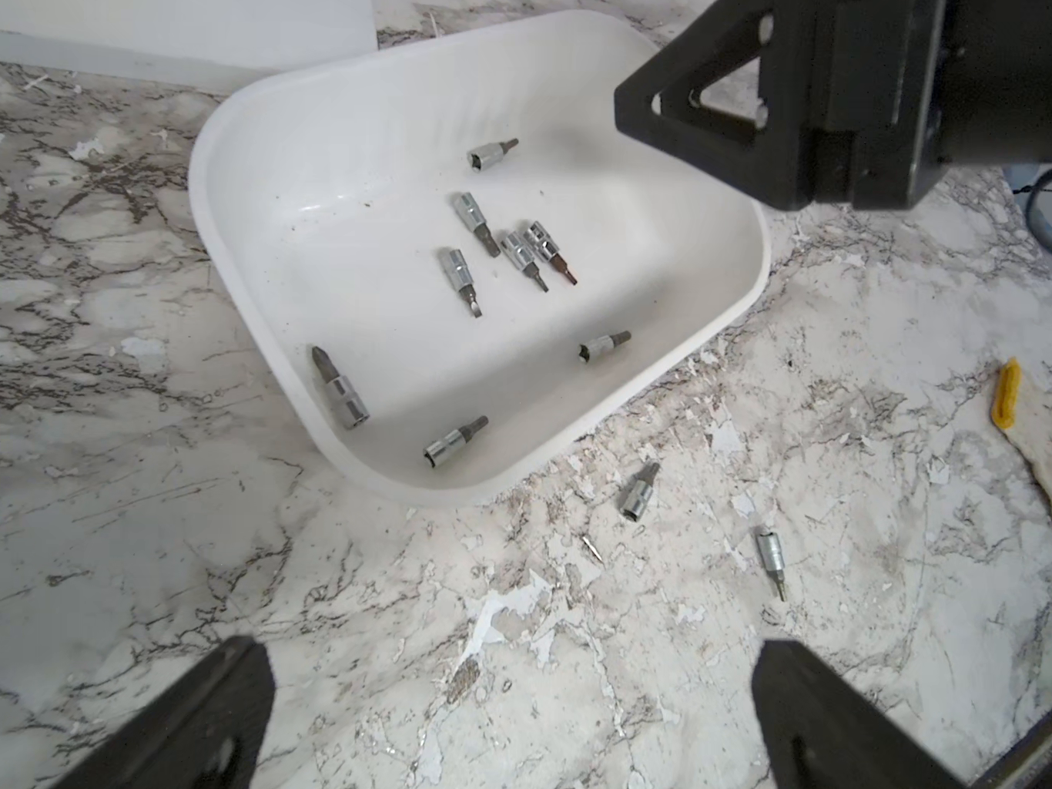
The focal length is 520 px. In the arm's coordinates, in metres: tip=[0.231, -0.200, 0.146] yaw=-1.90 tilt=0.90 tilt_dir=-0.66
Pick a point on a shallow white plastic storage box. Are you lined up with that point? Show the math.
Shallow white plastic storage box: pixel (330, 169)
Spot straight below the gripper: (386, 618)
Gap right in the picture ≈ -0.044 m
Gap up in the picture ≈ 0.181 m
Picture right, in the arm's axes = (cos(yaw), sin(yaw)) = (cos(-1.90), sin(-1.90)) = (-0.323, -0.946)
Picture up, in the arm's axes = (-sin(yaw), cos(yaw)) = (0.946, -0.323)
Move = gap right * picture right + gap up * picture up = -0.044 * (-0.323, -0.946) + 0.181 * (0.946, -0.323) = (0.185, -0.017) m
Target = tip + move = (0.231, -0.200) + (0.185, -0.017) = (0.416, -0.217) m
Length of the move = sqrt(0.185^2 + (-0.017)^2) = 0.186 m
Lined up (within 0.02 m)? 0.186 >= 0.02, so no
